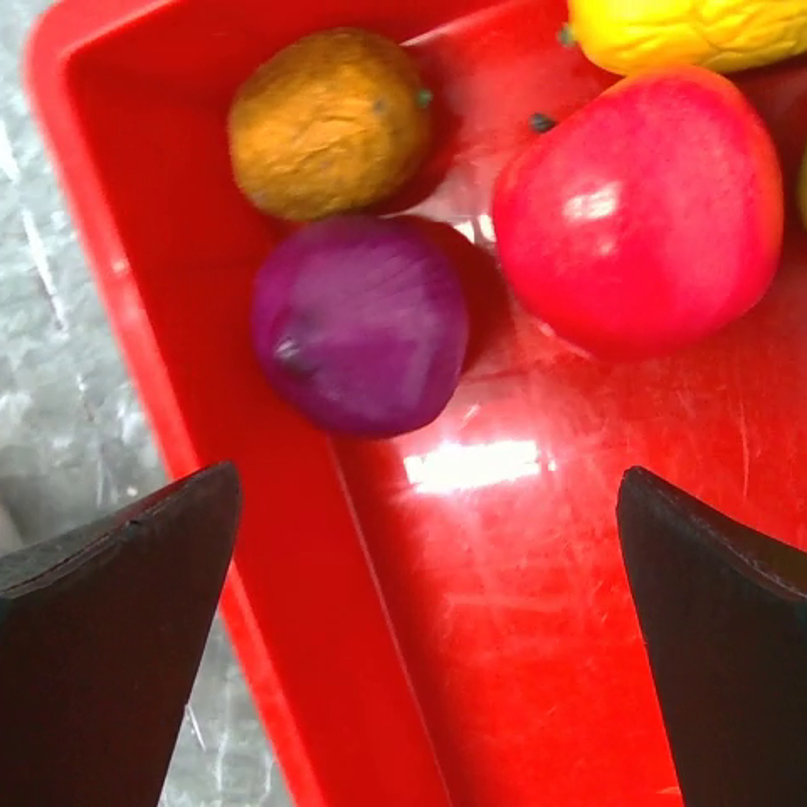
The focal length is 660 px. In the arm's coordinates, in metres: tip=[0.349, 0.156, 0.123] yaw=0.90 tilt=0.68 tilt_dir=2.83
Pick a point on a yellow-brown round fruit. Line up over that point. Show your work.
Yellow-brown round fruit: pixel (330, 118)
Going straight down, the gripper lands at: (514, 380)
Error right in the image ≈ -0.050 m
Error up in the image ≈ 0.088 m
Image right, in the arm's axes = (cos(yaw), sin(yaw)) = (cos(0.90), sin(0.90)) = (0.622, 0.783)
Image up, in the arm's axes = (-sin(yaw), cos(yaw)) = (-0.783, 0.622)
Move = error right × image right + error up × image up = -0.050 × (0.622, 0.783) + 0.088 × (-0.783, 0.622) = (-0.100, 0.016) m
Target = tip + move = (0.349, 0.156) + (-0.100, 0.016) = (0.249, 0.172) m
Length of the move = √((-0.100)² + 0.016²) = 0.101 m
Lined up to begin with (within 0.02 m)? 0.101 ≥ 0.02, so no
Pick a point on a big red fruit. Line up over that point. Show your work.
Big red fruit: pixel (638, 217)
Going straight down, the gripper lands at: (514, 380)
Error right in the image ≈ 0.042 m
Error up in the image ≈ 0.058 m
Image right, in the arm's axes = (cos(yaw), sin(yaw)) = (cos(0.90), sin(0.90)) = (0.622, 0.783)
Image up, in the arm's axes = (-sin(yaw), cos(yaw)) = (-0.783, 0.622)
Move = error right × image right + error up × image up = 0.042 × (0.622, 0.783) + 0.058 × (-0.783, 0.622) = (-0.019, 0.069) m
Target = tip + move = (0.349, 0.156) + (-0.019, 0.069) = (0.330, 0.225) m
Length of the move = √((-0.019)² + 0.069²) = 0.072 m
Lined up to begin with (within 0.02 m)? 0.072 ≥ 0.02, so no
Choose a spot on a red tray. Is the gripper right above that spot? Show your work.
Red tray: pixel (431, 621)
Going straight down, the gripper lands at: (514, 380)
Error right in the image ≈ -0.035 m
Error up in the image ≈ -0.109 m
Image right, in the arm's axes = (cos(yaw), sin(yaw)) = (cos(0.90), sin(0.90)) = (0.622, 0.783)
Image up, in the arm's axes = (-sin(yaw), cos(yaw)) = (-0.783, 0.622)
Move = error right × image right + error up × image up = -0.035 × (0.622, 0.783) + (-0.109) × (-0.783, 0.622) = (0.064, -0.095) m
Target = tip + move = (0.349, 0.156) + (0.064, -0.095) = (0.413, 0.061) m
Length of the move = √(0.064² + (-0.095)²) = 0.115 m
Lined up (within 0.02 m)? 0.115 ≥ 0.02, so no
